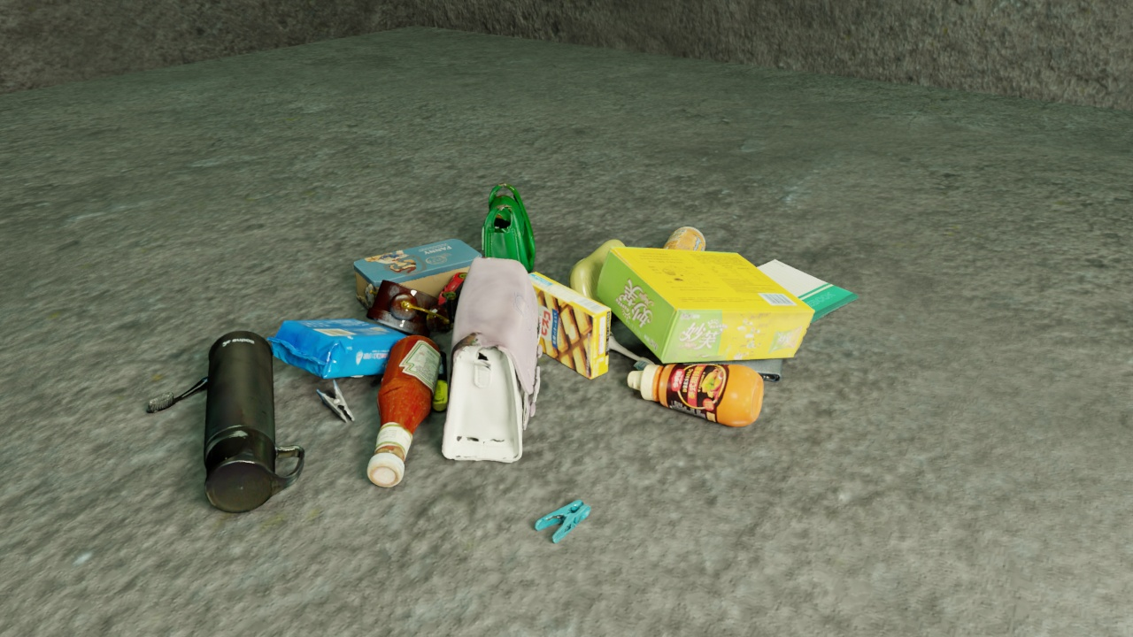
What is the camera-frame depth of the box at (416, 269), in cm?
114.5
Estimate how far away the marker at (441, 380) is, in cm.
94.5
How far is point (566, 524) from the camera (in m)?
0.729
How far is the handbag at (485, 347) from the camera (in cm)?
86.8
